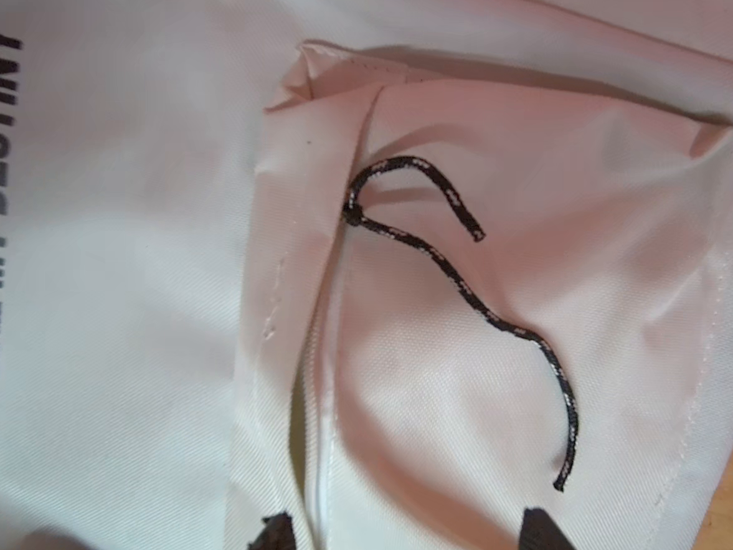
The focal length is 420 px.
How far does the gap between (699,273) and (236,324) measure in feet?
0.61

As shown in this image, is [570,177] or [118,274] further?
[118,274]

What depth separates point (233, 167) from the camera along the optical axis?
0.17m

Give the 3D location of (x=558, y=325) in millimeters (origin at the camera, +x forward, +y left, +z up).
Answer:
(151, -73, -18)

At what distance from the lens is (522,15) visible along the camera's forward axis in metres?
0.15

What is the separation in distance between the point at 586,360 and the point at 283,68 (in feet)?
0.51

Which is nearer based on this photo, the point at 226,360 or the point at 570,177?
the point at 570,177

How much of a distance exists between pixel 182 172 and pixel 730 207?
213 millimetres

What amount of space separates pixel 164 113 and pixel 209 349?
0.279 ft

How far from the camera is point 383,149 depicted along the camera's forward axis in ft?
0.50

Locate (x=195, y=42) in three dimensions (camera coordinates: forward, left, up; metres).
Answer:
(0.163, 0.061, 0.078)

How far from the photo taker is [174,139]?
16.5 centimetres

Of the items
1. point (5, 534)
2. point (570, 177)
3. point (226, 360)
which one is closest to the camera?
point (570, 177)

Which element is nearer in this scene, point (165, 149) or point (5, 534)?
point (165, 149)

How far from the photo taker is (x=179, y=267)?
6.74 inches

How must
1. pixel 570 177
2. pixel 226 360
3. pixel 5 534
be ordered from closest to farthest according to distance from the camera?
pixel 570 177
pixel 226 360
pixel 5 534

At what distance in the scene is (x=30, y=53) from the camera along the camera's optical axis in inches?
6.82

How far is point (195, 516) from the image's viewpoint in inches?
7.22

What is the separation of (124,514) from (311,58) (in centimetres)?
19.1

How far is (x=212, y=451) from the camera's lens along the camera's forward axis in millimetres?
180

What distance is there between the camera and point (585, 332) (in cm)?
15.2

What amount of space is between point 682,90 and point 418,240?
0.385 feet

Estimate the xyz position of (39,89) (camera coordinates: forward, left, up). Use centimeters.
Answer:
(17.4, 12.1, 6.5)
